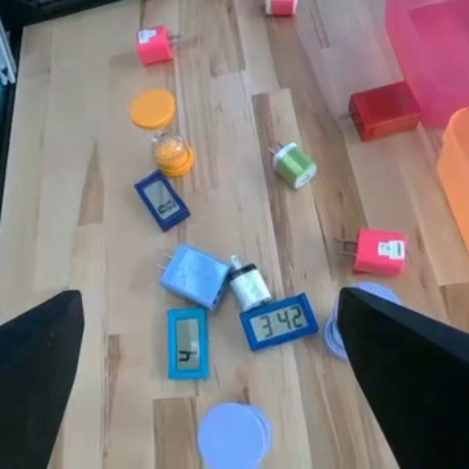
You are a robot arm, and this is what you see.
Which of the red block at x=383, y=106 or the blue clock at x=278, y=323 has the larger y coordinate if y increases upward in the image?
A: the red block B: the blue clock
A
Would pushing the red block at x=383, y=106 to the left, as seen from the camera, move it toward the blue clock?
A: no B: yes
B
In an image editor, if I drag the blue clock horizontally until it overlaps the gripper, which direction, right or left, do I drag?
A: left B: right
A
